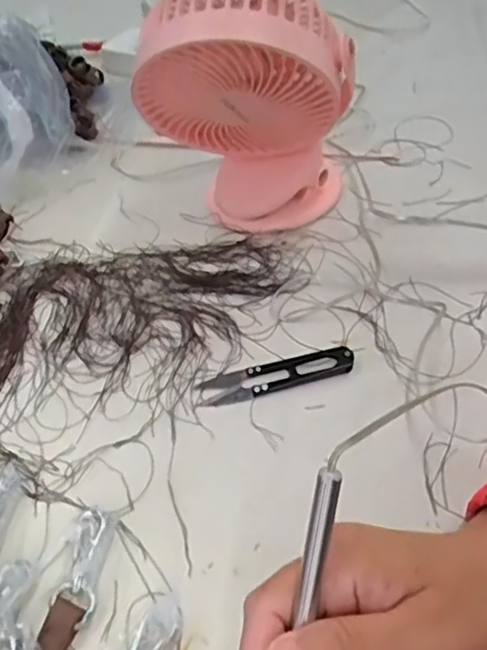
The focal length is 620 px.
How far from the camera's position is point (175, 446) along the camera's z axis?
14.66 inches

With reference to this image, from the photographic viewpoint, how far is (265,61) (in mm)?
362

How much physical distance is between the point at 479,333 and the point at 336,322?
0.310ft

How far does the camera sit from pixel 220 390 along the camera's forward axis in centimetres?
39.7

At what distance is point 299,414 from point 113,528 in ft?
0.414

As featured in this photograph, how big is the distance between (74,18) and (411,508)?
0.734 meters

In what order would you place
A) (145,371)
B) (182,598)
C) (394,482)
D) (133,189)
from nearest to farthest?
1. (182,598)
2. (394,482)
3. (145,371)
4. (133,189)

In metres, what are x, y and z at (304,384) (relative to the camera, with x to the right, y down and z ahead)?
(0.039, 0.037, 0.395)

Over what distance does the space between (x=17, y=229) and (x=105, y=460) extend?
0.224 m

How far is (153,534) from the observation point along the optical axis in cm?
33.9

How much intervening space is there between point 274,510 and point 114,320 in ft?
0.574

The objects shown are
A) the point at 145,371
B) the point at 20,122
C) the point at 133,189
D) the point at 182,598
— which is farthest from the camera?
the point at 133,189

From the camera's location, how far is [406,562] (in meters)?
0.241

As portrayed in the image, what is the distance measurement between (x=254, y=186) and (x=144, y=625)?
332 millimetres

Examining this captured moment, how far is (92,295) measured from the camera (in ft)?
1.466

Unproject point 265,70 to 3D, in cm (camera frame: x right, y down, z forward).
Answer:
(1.3, -15.3, 37.1)

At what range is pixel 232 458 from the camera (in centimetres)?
36.9

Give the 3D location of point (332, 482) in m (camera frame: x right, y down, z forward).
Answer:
(0.032, 0.056, 0.226)

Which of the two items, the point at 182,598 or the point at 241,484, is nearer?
the point at 182,598

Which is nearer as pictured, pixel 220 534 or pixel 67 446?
pixel 220 534

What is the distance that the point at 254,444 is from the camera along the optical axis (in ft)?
1.221

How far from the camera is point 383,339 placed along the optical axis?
0.418 m

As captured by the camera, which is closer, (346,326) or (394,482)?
(394,482)
